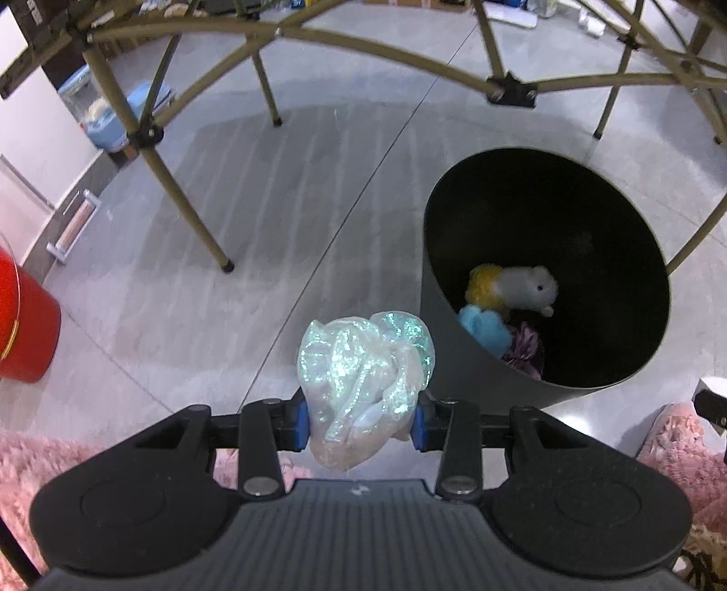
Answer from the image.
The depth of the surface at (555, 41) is 0.959 m.
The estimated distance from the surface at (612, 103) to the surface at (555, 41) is 0.814 m.
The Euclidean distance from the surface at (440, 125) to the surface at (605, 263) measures 0.552 m.
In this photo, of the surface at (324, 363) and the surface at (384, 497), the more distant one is the surface at (324, 363).
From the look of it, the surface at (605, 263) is 0.289 m from the camera.
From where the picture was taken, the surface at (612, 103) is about 0.541 m away.
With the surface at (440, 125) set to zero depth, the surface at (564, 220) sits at -0.379 m.
